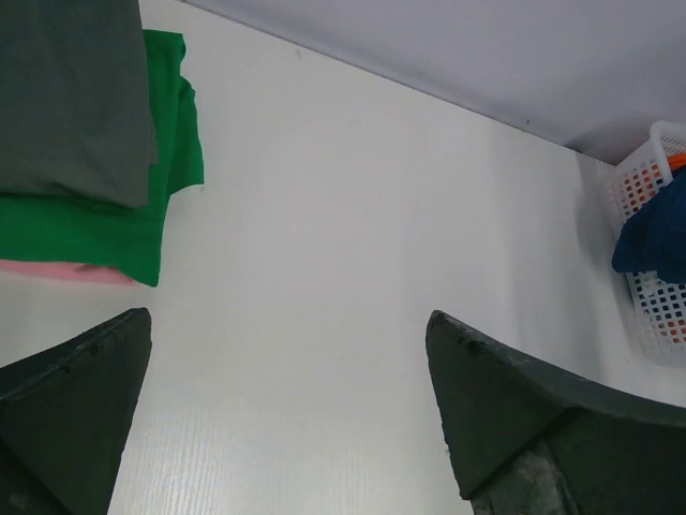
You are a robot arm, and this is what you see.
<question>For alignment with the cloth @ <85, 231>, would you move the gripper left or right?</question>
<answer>Left</answer>
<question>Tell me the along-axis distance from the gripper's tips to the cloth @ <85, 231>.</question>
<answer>Roughly 14.1 centimetres</answer>
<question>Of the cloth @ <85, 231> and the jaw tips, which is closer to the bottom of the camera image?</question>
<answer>The jaw tips</answer>
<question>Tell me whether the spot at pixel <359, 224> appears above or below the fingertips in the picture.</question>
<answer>Above</answer>
